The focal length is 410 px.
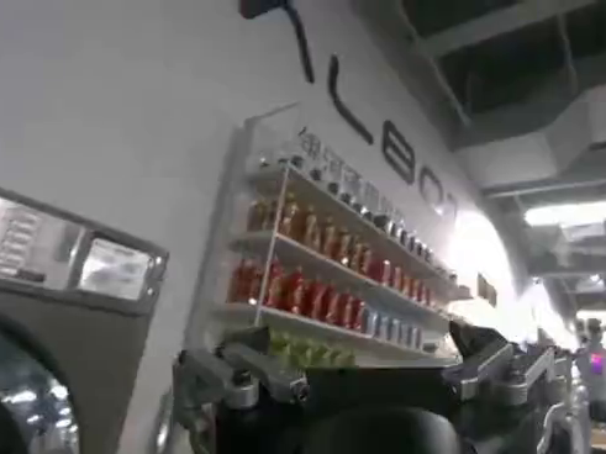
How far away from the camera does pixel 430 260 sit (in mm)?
3194

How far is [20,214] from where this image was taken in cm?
62.7

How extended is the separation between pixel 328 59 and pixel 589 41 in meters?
3.00

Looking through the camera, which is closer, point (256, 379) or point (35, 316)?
point (256, 379)

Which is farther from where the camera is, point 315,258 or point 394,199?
point 394,199

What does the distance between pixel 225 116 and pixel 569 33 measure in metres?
3.77

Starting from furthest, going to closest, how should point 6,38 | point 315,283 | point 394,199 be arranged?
point 394,199, point 315,283, point 6,38

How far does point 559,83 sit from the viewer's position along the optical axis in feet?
13.81

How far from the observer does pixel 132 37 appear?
6.028ft

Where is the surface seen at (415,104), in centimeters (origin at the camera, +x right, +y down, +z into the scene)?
(113.8, -123.9, 405.5)

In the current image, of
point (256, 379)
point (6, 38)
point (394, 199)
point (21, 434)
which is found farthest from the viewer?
point (394, 199)

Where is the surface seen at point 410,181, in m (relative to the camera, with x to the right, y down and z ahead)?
(1.031, -0.431, 3.844)

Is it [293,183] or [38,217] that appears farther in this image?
[293,183]

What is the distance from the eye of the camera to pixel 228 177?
2.19 metres

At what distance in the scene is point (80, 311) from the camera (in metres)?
0.69

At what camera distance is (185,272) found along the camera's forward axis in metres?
1.96

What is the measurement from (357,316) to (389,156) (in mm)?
1779

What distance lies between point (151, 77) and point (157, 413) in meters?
1.47

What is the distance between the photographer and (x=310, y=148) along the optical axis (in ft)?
8.94

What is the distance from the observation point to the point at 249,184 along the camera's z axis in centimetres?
213.5

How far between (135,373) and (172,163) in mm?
1346

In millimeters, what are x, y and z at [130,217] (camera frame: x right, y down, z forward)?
(-717, -38, 1785)

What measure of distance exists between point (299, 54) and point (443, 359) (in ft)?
8.84
